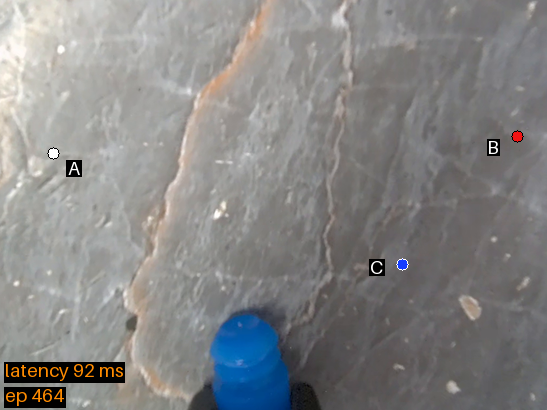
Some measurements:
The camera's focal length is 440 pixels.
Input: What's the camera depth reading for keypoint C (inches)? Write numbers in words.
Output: four inches
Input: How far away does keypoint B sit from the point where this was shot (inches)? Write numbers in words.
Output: four inches
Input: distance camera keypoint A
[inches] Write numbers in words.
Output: three inches
